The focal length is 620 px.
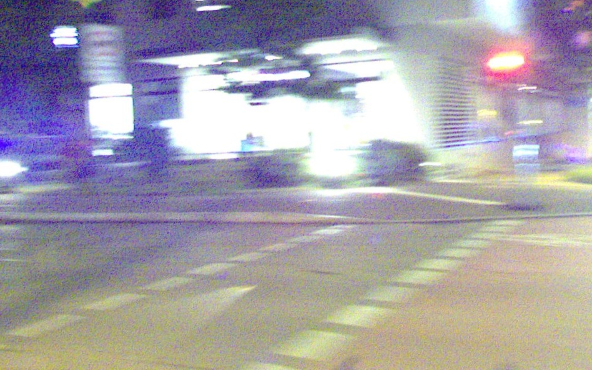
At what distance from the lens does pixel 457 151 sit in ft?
84.0

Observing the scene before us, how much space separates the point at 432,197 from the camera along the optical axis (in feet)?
42.2

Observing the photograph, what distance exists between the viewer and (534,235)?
847cm

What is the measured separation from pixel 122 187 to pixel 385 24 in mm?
11380

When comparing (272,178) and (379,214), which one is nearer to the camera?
(379,214)

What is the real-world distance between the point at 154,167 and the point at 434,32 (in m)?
11.5

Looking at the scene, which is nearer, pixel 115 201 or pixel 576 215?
pixel 576 215

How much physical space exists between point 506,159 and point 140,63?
64.3ft

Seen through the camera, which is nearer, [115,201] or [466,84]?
[115,201]

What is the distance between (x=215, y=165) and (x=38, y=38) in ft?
22.9

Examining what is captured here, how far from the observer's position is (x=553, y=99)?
1937 inches

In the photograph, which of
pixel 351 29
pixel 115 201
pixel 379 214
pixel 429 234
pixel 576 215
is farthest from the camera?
pixel 351 29

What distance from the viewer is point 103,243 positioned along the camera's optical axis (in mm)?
9702

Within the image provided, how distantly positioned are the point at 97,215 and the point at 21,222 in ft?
5.07

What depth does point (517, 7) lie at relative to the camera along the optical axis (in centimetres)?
2792

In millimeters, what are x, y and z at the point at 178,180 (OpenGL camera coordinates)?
(-3240, 161, -18399)

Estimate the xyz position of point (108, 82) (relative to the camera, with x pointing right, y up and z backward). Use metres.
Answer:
(-4.15, 2.26, -14.69)

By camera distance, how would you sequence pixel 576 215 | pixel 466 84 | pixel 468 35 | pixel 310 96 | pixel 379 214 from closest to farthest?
pixel 576 215 → pixel 379 214 → pixel 310 96 → pixel 468 35 → pixel 466 84

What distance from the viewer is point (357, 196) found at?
1306 cm

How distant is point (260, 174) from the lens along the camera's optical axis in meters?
14.5

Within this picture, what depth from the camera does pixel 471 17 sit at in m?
21.3

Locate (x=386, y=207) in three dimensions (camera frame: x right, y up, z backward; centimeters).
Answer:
(174, -43, -1186)

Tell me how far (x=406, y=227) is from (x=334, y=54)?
15.4 m
